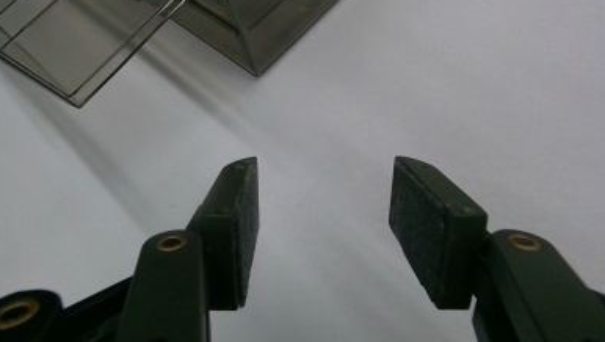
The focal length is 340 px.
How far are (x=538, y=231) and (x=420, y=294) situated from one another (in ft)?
0.195

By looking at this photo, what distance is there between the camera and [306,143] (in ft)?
0.600

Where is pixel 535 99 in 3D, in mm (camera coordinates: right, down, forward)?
(120, -37, 175)

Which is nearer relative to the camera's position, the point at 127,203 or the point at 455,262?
the point at 455,262

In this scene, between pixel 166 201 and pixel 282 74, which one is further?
pixel 282 74

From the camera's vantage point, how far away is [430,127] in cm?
17.7

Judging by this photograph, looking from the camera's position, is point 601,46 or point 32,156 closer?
point 601,46

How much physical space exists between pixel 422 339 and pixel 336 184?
0.253 feet

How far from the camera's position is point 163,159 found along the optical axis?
0.627 feet

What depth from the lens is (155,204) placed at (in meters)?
0.181

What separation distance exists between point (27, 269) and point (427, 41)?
0.828 feet

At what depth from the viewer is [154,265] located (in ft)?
0.204

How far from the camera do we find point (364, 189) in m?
0.169

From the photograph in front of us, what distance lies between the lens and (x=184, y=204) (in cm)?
17.9

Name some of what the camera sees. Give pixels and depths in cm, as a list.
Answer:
- box [267, 16]: 17.6 cm

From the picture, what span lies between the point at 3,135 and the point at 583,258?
12.73 inches

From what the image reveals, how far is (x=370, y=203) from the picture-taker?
0.166 metres

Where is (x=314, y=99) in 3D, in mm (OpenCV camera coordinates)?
(7, -41, 193)
